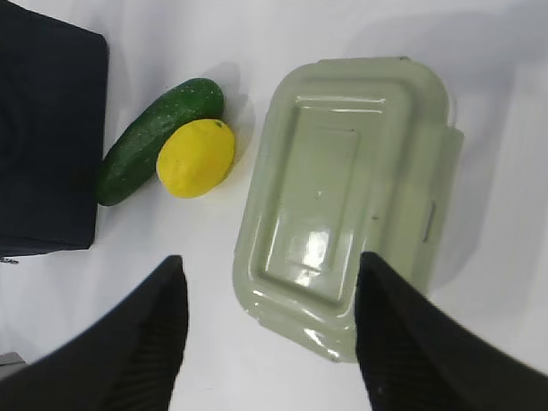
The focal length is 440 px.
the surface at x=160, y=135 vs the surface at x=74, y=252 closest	the surface at x=160, y=135
